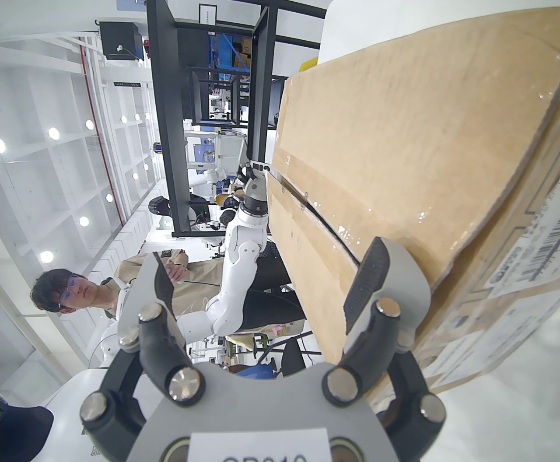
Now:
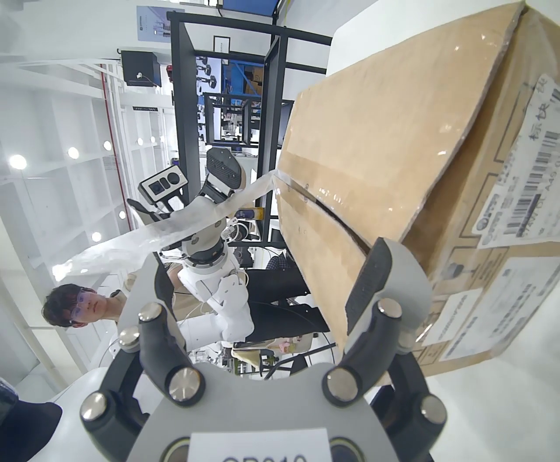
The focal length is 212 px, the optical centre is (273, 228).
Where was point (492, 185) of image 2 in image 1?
[516, 238]
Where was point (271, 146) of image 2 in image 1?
[261, 127]
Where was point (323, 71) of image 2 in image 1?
[317, 45]
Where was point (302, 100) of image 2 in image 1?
[293, 88]
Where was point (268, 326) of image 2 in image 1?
[260, 313]
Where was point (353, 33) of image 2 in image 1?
[350, 6]
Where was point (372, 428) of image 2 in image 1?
on the gripper
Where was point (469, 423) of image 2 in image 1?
[454, 429]
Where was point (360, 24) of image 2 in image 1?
out of view
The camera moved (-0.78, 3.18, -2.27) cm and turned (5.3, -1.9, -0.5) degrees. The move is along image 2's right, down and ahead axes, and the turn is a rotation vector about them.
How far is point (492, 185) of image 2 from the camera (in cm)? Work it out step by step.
In image 1: (516, 238)
Lens distortion: too large to triangulate
Depth ≈ 9.2 cm
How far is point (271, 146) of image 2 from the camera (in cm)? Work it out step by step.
In image 1: (261, 127)
Lens distortion: small
Without the rotation = (261, 127) rotated by (-5.3, 1.9, 0.5) degrees = (269, 150)
Parallax in y = 150 − 146 = 4 px, too small to triangulate
Depth ≈ 79.3 cm
